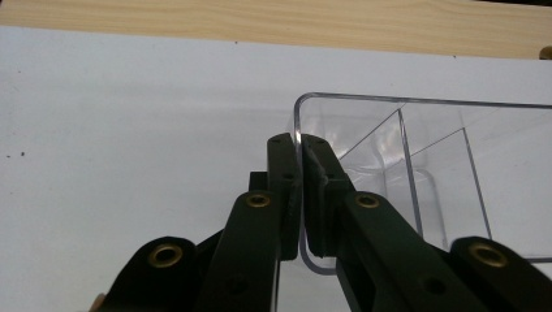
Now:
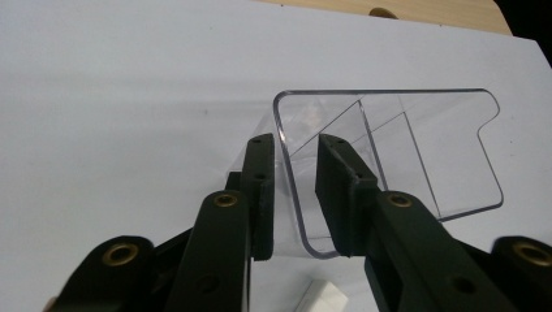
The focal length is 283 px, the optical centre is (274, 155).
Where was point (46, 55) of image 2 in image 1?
[267, 116]
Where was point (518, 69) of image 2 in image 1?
out of view
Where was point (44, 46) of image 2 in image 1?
[265, 108]
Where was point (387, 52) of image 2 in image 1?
out of view
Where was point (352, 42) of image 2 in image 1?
[529, 91]
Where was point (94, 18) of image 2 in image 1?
[298, 81]
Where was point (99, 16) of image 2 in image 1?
[302, 79]
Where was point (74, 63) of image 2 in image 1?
[287, 122]
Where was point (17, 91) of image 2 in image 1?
[251, 148]
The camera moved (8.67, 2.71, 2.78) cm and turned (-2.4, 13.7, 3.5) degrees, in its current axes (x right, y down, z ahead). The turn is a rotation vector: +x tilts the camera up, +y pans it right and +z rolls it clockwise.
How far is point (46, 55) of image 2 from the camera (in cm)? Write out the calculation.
Match in image 1: (267, 116)
Lens distortion: small
Without the rotation = (267, 116) rotated by (2.4, -13.7, -3.5) degrees = (194, 105)
Shift in x = 194 - 46 = 148 px
Pixels from centre = 194 - 274 = -80 px
Depth = (focal length * move right - pixels from centre * move ahead) / shift = (283 * 8.67 - (-80) * 2.78) / 148 = (2453.61 - (-222.4)) / 148 = 2676.01 / 148 = 18.1 cm
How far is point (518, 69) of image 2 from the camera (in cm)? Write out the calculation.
Match in image 1: out of view, so can't triangulate
Depth by eye ~ 36.2 cm
